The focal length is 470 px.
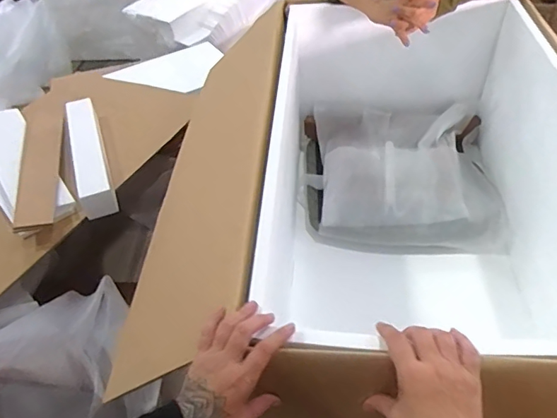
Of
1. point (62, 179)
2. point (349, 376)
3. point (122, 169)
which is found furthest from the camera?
point (122, 169)

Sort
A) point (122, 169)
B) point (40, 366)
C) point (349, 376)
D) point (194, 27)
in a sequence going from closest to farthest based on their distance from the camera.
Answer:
point (349, 376)
point (40, 366)
point (122, 169)
point (194, 27)

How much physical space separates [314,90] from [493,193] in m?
0.542

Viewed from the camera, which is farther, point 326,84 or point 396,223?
point 326,84

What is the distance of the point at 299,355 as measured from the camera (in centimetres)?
53.3

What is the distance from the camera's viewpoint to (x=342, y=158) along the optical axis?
1.276 m

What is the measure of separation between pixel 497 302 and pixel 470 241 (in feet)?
0.498

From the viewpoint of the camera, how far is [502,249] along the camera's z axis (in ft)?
3.676

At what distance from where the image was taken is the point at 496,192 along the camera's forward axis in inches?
47.41

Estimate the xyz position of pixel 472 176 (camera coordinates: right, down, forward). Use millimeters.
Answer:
(495, -84, 1204)

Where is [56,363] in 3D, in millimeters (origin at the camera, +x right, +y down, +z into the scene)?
(-357, 249, 759)

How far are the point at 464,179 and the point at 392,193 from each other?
0.191 meters

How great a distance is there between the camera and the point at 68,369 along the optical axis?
0.764 metres

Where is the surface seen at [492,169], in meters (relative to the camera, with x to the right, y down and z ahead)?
(0.575, -0.106, 1.270)

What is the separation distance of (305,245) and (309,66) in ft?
1.579

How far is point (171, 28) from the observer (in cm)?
251.9

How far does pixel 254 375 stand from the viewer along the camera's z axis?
499mm

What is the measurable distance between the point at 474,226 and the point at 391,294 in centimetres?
25.9

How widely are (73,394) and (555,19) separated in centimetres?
232.4

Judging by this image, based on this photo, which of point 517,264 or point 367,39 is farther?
point 367,39

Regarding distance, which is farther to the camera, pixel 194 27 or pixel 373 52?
pixel 194 27

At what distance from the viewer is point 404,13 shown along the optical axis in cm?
106.1

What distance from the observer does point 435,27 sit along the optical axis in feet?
3.828
